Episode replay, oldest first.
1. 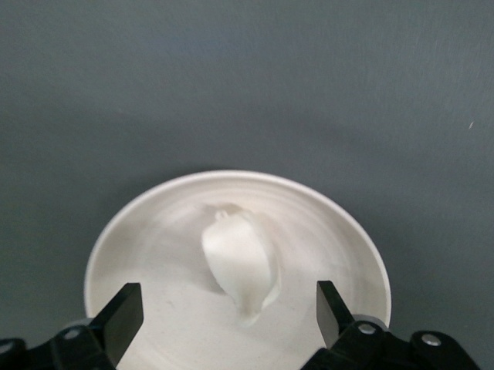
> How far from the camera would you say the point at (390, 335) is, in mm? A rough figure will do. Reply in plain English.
Around 106 millimeters.
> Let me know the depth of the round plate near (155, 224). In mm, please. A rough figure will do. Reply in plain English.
It's about 191 millimeters away.
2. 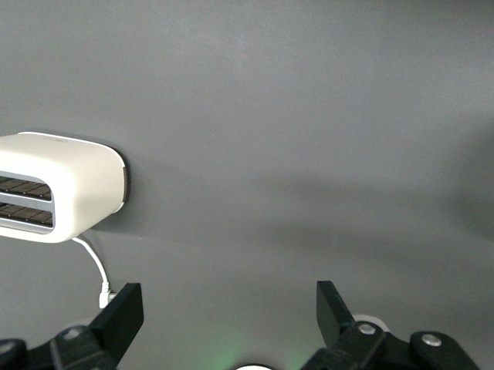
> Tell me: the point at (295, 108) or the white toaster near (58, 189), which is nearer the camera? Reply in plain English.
The white toaster near (58, 189) is nearer the lens.
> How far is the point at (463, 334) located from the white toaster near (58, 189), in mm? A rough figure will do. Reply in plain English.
Straight line: 761 millimeters.
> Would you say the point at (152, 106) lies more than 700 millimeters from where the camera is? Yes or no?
no
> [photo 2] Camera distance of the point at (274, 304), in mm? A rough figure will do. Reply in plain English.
Approximately 613 millimeters.
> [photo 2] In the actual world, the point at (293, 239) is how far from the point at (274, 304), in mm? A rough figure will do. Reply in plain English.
I get 152 millimeters.
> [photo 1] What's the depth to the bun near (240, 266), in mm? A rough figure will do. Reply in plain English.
198 millimeters or so.
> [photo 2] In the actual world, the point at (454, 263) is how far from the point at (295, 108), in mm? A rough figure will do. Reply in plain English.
They're about 405 millimeters apart.
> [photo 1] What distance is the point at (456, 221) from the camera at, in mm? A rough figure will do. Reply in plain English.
That's 195 millimeters.
